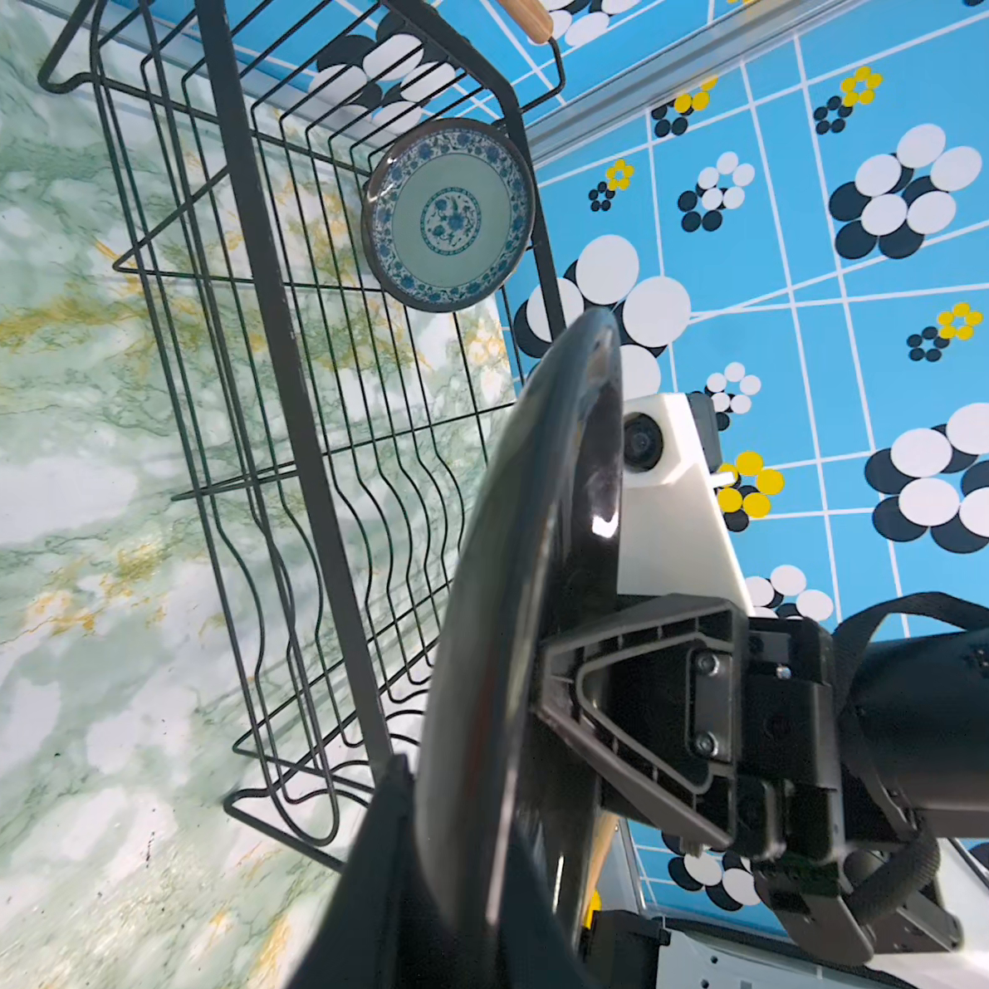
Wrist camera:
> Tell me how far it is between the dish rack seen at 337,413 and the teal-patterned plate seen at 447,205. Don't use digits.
Twenty centimetres
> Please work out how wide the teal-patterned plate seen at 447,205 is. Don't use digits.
Fifteen centimetres
